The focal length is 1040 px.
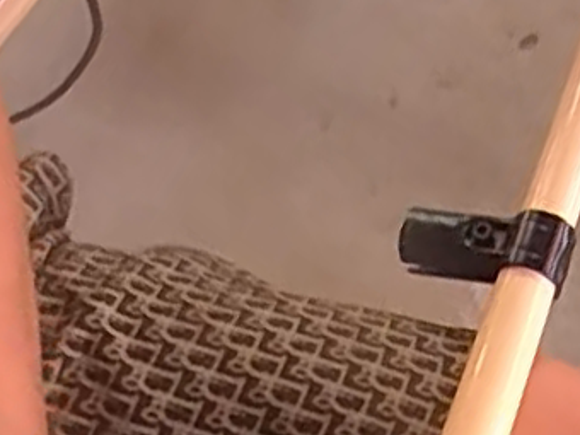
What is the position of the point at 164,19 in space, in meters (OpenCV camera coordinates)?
(-0.150, -0.237, 1.254)

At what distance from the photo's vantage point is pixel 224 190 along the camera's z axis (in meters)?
1.15

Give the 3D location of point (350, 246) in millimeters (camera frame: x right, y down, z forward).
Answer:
(64, 31, 1105)

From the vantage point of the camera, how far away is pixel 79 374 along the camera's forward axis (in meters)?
0.47

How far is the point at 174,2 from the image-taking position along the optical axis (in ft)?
4.13

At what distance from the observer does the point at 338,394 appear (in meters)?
0.46

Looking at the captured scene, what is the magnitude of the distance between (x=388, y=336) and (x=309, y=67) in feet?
2.49

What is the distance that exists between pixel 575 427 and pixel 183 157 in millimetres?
766

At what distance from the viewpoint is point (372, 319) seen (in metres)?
0.49

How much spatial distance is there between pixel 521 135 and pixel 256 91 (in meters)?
0.31

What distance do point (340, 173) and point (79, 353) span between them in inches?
27.79

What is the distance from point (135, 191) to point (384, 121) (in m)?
0.28

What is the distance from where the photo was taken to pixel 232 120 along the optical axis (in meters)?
1.19

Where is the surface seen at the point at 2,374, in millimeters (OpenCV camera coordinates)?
(-107, 58, 407)

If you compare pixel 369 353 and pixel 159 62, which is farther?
pixel 159 62

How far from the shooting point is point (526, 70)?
1201mm

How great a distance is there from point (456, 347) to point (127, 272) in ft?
0.52

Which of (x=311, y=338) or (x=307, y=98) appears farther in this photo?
(x=307, y=98)

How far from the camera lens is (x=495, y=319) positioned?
477 mm

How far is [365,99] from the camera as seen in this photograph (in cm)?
117.8

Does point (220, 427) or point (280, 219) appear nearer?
point (220, 427)
